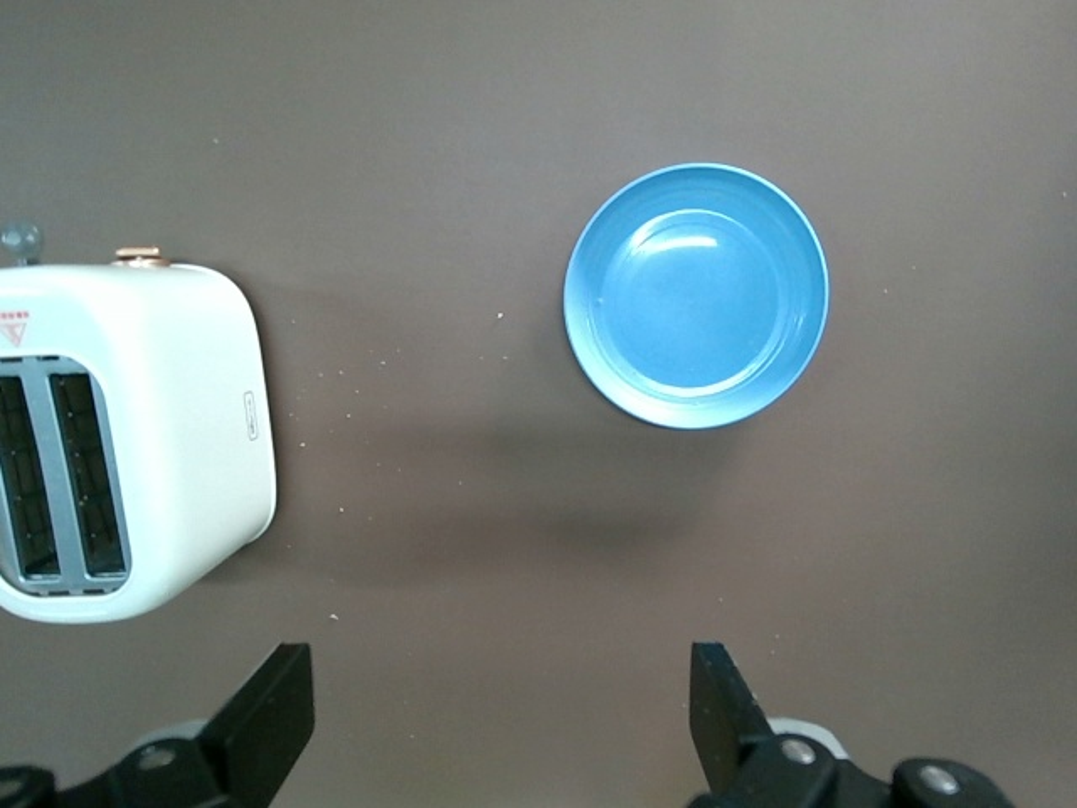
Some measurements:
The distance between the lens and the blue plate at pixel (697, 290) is 51 centimetres.
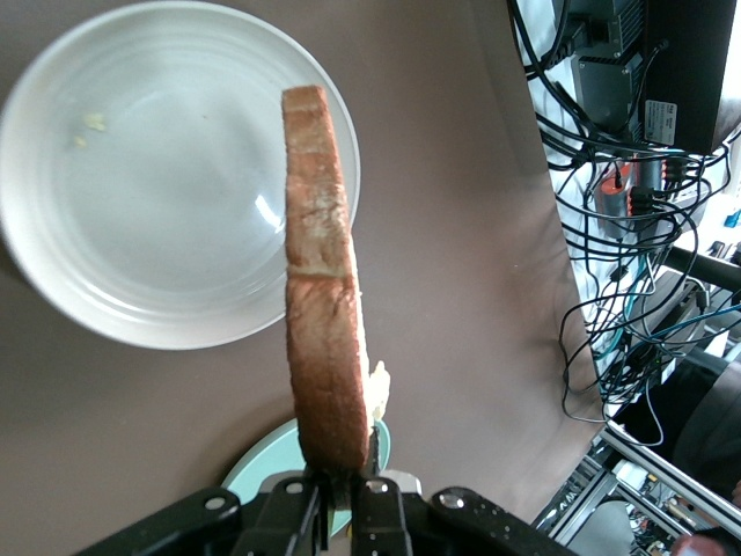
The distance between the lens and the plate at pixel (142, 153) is 24 centimetres.
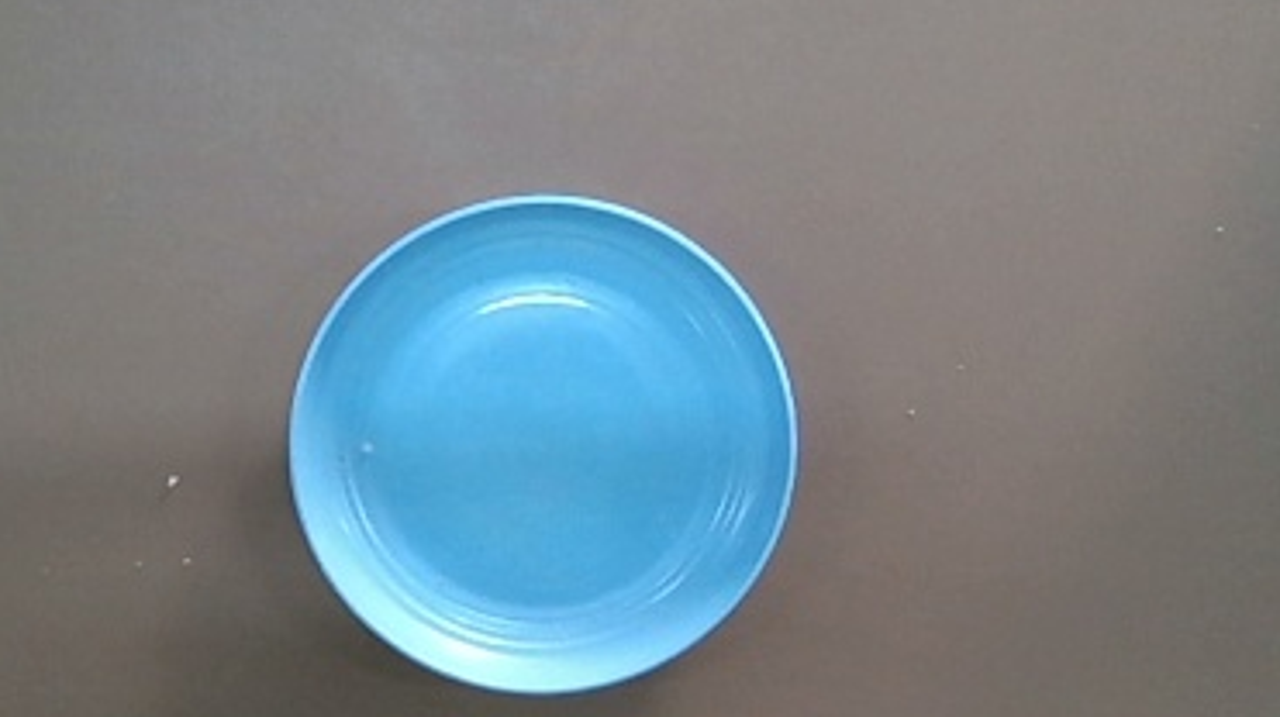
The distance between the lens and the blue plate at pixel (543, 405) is 54 centimetres.
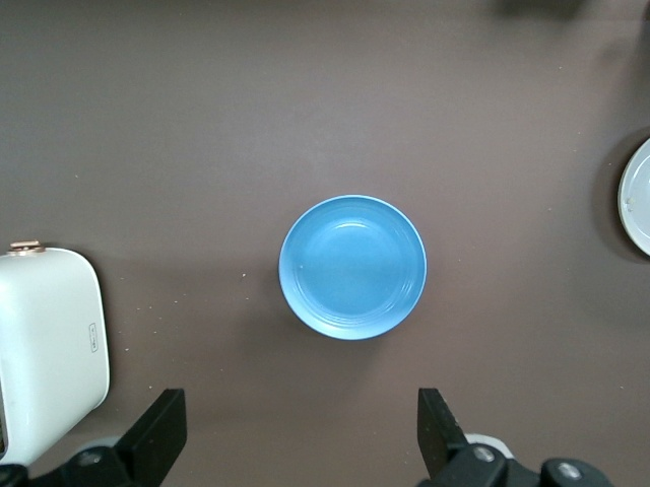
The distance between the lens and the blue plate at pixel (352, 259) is 55 centimetres.
